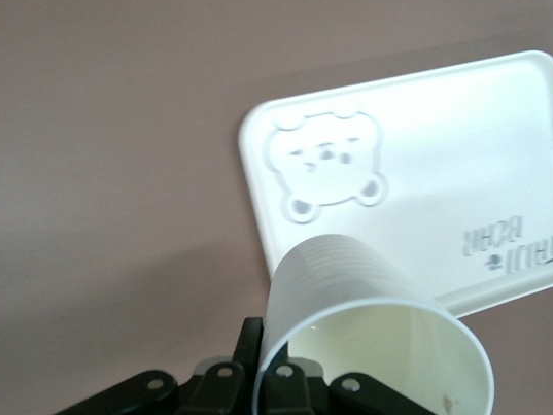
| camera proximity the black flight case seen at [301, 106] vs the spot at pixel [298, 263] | Not in view |
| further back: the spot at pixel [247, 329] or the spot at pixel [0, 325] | spot at pixel [0, 325] |
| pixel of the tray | [441, 160] |
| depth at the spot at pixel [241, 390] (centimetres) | 11.3 |
